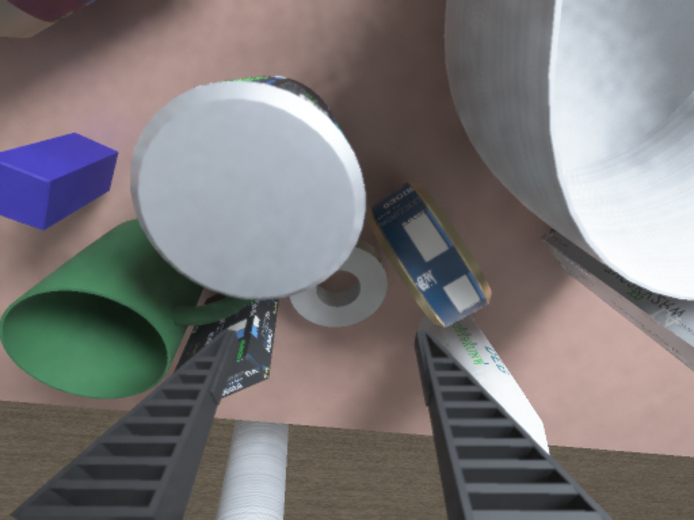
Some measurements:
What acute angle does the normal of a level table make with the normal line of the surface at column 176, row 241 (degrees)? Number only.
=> 0
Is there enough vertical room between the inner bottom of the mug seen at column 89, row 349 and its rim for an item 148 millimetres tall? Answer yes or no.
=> no
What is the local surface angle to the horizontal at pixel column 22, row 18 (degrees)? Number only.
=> 72
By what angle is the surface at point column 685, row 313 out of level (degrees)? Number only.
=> 90
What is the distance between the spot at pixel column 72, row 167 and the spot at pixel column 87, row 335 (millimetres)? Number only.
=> 102
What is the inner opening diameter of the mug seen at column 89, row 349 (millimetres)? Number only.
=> 70
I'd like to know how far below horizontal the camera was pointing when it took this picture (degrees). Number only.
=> 59
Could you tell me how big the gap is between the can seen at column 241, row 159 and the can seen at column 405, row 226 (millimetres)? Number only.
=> 22
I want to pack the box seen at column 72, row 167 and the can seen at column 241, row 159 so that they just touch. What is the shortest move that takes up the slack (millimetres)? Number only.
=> 55
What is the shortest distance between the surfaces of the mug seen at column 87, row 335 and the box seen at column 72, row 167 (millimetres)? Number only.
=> 19
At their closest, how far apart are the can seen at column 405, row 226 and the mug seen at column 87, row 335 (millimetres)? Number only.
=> 73
